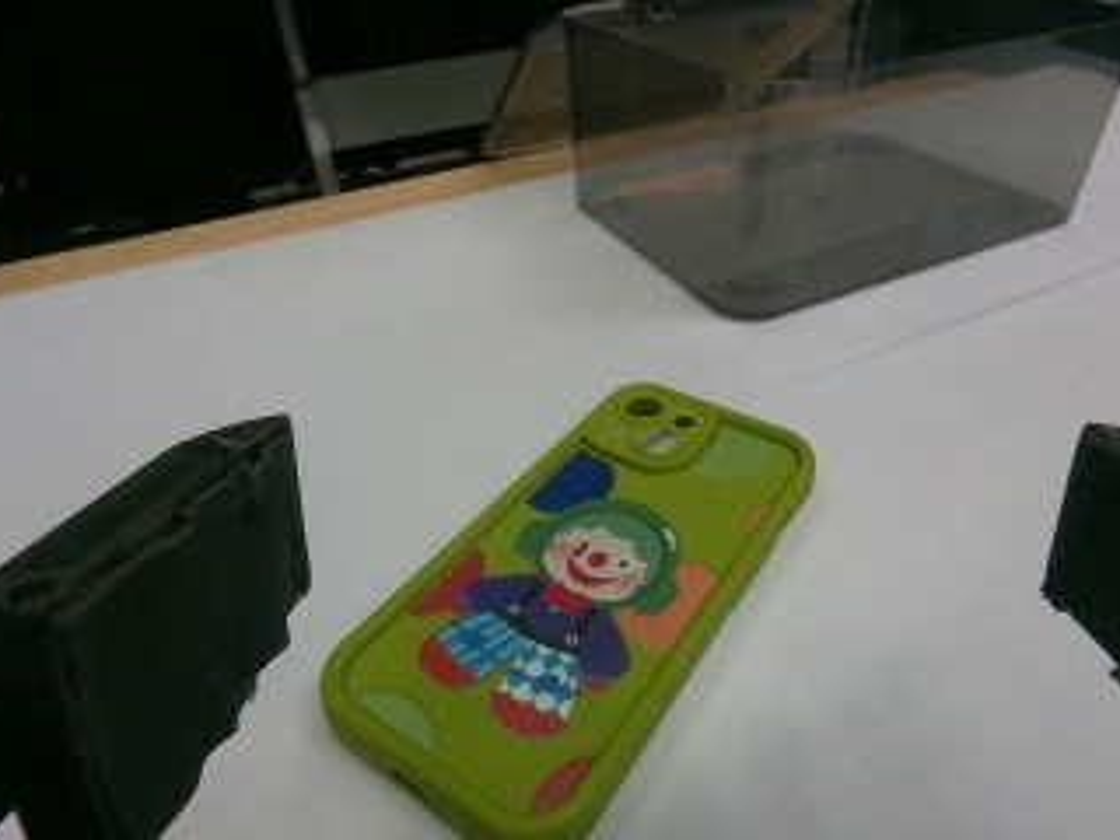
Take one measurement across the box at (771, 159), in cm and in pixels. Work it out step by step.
Actual size ~ 25.3 cm
Edge pixels: (579, 159), (1090, 159)
Size in pixels = 1090 - 579 = 511 px
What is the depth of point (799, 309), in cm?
33.3
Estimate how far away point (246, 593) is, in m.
0.08
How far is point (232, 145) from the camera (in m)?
1.46
